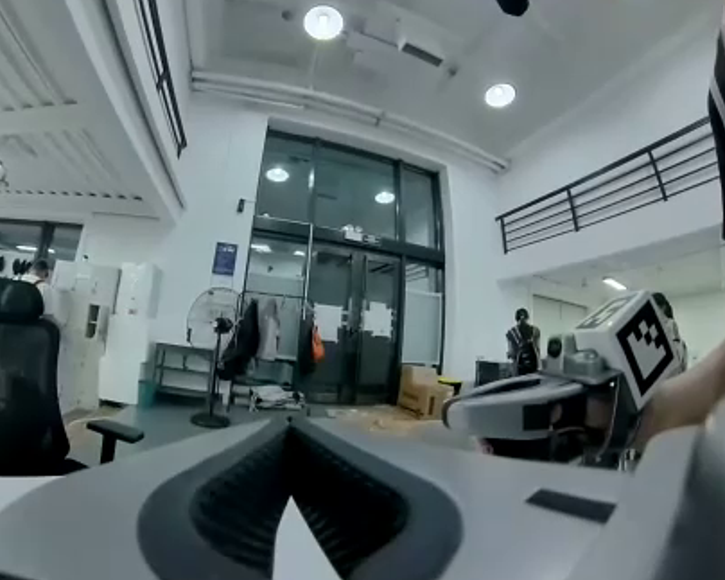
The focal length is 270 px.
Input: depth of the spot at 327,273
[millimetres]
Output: 4145
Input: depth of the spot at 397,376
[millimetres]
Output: 4364
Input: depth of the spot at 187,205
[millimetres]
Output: 3086
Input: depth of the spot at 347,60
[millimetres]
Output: 3553
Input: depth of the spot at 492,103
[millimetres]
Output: 3993
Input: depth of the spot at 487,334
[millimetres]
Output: 4886
